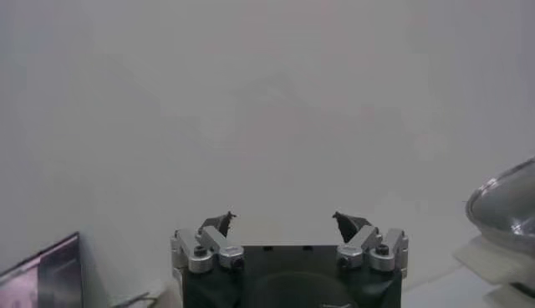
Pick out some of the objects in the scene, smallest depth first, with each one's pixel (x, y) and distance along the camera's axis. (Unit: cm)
silver metal bowl: [503, 209], 37.9 cm
black flat screen monitor: [52, 278], 71.9 cm

